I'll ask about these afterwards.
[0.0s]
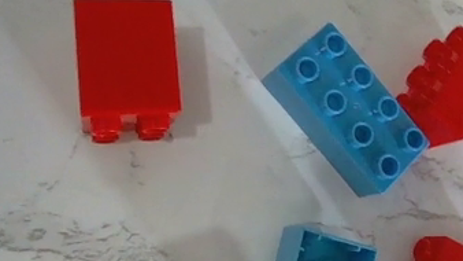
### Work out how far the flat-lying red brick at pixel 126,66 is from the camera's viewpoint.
17.1 cm.

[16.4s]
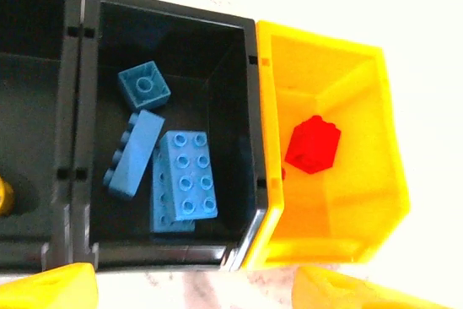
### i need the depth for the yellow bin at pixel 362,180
28.0 cm.

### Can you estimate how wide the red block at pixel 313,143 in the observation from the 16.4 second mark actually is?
4.2 cm.

